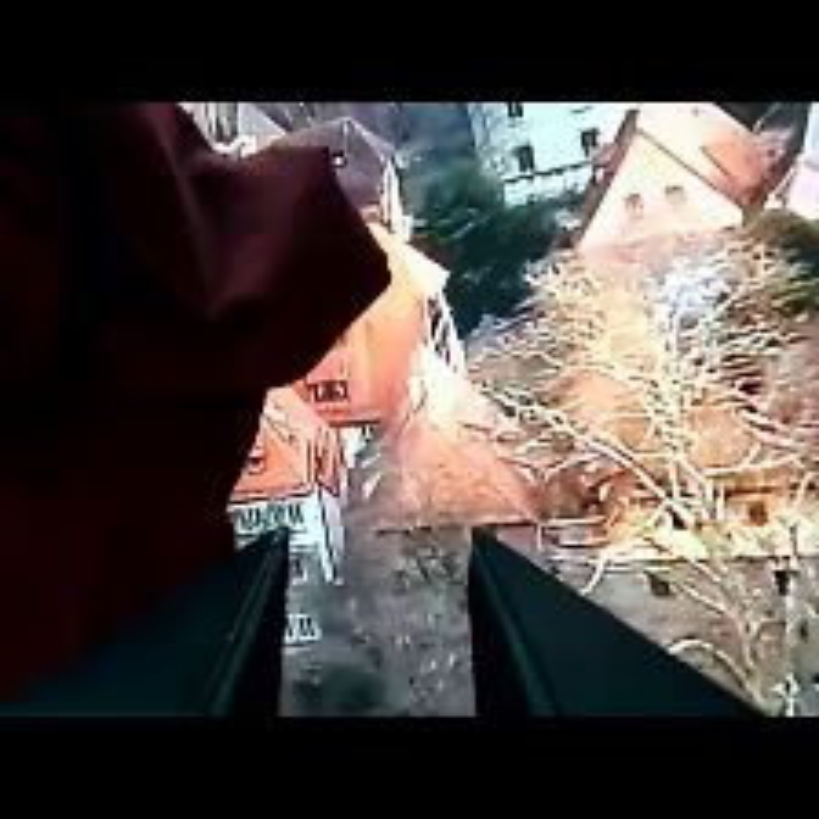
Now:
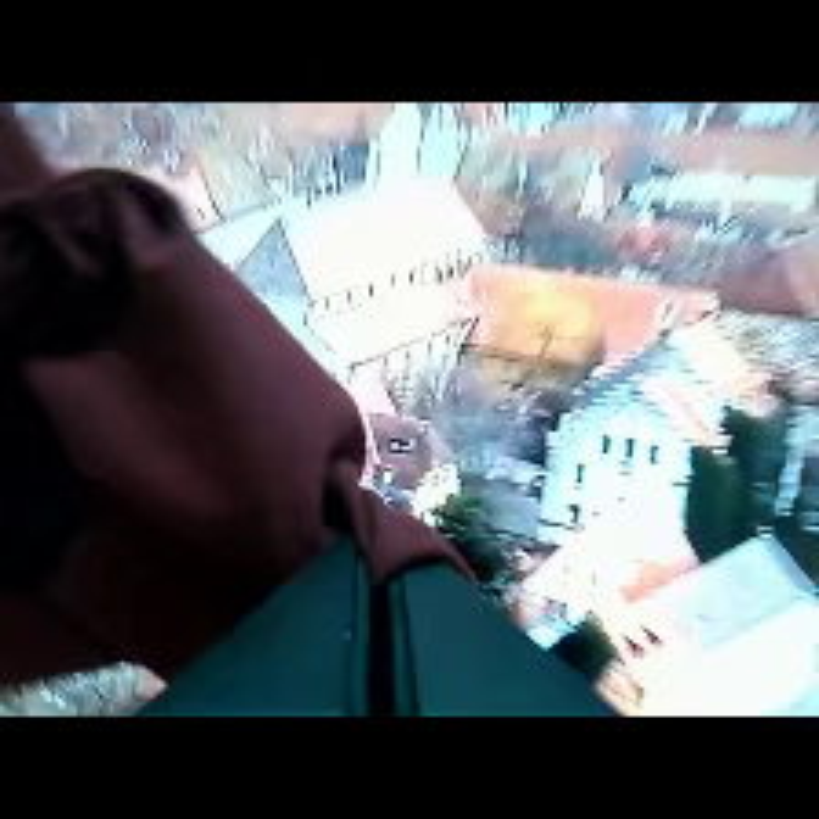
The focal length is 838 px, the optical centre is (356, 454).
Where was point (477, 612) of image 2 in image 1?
on the gripper
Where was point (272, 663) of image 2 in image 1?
on the gripper
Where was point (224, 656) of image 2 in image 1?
on the gripper
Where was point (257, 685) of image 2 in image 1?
on the gripper
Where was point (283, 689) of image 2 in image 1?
on the gripper
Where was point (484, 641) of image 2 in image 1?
on the gripper
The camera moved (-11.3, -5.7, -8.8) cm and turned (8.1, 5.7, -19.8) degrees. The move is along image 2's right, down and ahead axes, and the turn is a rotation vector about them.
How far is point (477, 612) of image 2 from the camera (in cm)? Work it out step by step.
Match in image 1: it moves with the camera, so can't triangulate
Depth by eye ≈ 12.6 cm
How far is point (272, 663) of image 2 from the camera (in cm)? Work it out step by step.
Match in image 1: it moves with the camera, so can't triangulate
Depth by eye ≈ 10.8 cm
